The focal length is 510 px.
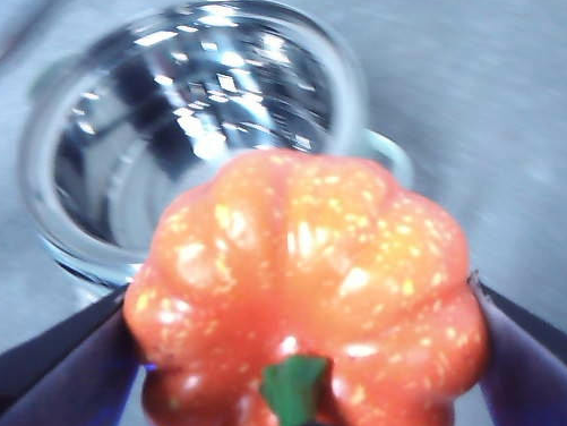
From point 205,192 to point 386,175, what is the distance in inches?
1.47

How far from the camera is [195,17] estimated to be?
40.5cm

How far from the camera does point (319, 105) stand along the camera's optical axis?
1.319ft

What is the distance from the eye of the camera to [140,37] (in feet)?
1.359

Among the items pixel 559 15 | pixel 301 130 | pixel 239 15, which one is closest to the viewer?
pixel 239 15

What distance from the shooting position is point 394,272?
0.291ft

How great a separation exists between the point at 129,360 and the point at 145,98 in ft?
1.229

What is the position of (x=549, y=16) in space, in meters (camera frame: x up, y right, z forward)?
(0.206, 0.278, 0.517)

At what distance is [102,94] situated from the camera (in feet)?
1.369

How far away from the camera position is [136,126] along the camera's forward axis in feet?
1.479

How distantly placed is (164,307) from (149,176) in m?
0.375

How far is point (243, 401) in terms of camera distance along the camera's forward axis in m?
0.074

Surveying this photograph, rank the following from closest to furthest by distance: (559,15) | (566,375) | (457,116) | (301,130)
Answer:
(566,375) → (301,130) → (457,116) → (559,15)

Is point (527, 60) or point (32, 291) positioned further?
point (527, 60)

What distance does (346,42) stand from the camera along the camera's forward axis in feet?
1.823

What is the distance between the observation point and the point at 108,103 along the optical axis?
16.69 inches

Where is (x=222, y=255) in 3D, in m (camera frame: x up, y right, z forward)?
(-0.007, -0.011, 0.090)

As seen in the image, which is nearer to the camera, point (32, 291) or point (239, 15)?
point (239, 15)

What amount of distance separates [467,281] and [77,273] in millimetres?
269

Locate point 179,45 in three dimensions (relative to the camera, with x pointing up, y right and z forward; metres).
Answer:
(0.139, -0.086, 0.423)

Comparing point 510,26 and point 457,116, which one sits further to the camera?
point 510,26

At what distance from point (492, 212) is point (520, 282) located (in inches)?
2.50

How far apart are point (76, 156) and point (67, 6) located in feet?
1.302
